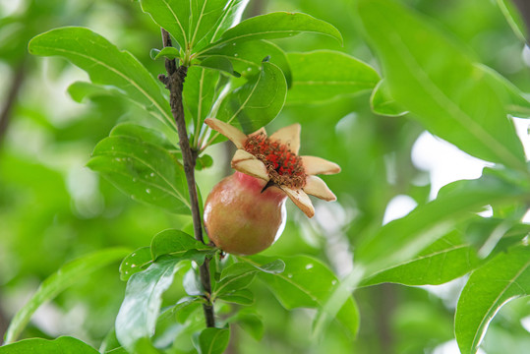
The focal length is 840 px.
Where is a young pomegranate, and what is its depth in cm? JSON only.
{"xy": [262, 188], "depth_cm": 28.8}
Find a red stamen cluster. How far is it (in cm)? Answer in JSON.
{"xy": [277, 160], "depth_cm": 29.5}
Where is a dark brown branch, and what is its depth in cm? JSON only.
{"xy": [188, 164], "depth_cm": 29.2}
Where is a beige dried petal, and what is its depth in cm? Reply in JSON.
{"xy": [227, 131], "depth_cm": 28.6}
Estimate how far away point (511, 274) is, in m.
0.27
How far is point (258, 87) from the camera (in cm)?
28.6
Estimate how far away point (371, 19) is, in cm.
21.0
